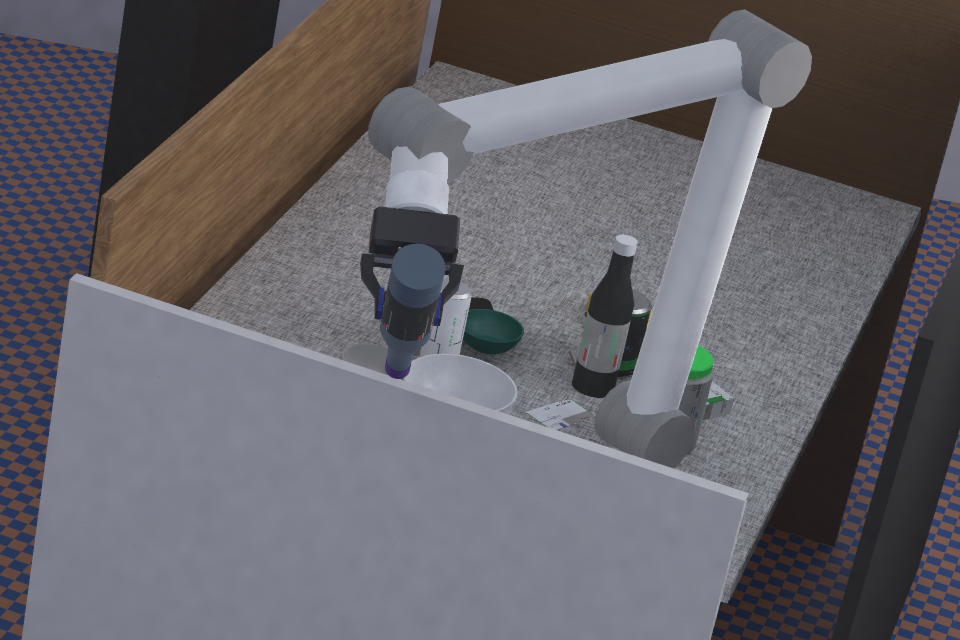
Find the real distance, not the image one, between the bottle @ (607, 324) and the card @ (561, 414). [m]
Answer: 0.14 m
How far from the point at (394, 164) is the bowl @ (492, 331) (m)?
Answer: 0.73 m
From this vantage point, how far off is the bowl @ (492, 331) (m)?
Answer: 4.25 m
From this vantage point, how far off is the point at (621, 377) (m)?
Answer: 4.21 m
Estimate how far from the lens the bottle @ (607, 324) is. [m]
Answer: 4.10 m
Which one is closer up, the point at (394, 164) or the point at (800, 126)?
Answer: the point at (394, 164)
